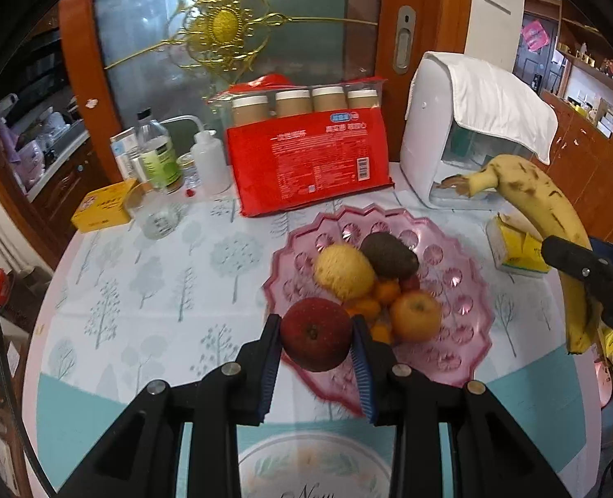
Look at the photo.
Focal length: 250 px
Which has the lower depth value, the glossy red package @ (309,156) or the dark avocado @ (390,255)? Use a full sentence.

Comparing how far the glossy red package @ (309,156) and the dark avocado @ (390,255) are from the camera, the nearer is the dark avocado.

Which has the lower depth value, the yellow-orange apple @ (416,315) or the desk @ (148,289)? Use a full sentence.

Comparing how far the yellow-orange apple @ (416,315) and the desk @ (148,289) are from the camera, the nearer is the yellow-orange apple.

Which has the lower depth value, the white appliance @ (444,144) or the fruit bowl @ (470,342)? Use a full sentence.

Comparing how far the white appliance @ (444,144) and the fruit bowl @ (470,342) are from the camera, the nearer is the fruit bowl.

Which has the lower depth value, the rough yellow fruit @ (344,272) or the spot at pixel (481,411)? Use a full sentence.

Comparing how far the rough yellow fruit @ (344,272) and the spot at pixel (481,411) are from the camera, the nearer is the spot at pixel (481,411).

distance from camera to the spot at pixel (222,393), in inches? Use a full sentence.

The spot at pixel (222,393) lies at roughly 2.4 in from the camera.

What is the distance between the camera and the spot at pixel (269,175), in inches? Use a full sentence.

The distance between the lens and the spot at pixel (269,175) is 15.1 in.

